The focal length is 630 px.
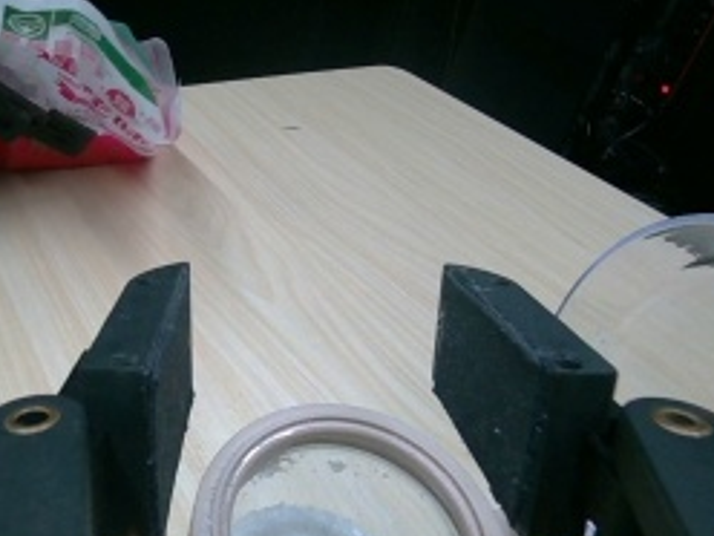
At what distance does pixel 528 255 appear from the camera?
18.16 inches

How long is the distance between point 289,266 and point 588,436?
321 mm

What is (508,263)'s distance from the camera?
0.45 meters

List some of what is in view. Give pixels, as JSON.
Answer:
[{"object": "clear jar", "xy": [344, 534]}]

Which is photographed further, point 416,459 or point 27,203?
point 27,203

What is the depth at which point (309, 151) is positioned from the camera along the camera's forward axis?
52.2 centimetres

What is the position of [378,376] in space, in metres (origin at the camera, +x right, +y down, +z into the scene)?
(0.010, 0.056, 0.331)

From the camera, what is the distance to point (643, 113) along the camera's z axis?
1.93 metres

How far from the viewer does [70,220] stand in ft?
1.24

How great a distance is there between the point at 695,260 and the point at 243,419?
20.0 centimetres

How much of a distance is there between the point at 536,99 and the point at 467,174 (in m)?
1.16

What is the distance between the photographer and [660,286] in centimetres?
16.2

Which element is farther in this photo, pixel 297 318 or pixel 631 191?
pixel 631 191

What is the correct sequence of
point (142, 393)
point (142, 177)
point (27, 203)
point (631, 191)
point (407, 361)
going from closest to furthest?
point (142, 393) → point (407, 361) → point (27, 203) → point (142, 177) → point (631, 191)

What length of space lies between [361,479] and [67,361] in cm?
17.7

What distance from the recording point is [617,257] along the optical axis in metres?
0.16

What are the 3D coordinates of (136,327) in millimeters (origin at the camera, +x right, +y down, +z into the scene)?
(-29, 8, 78)

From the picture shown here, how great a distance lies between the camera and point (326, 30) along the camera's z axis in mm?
1505
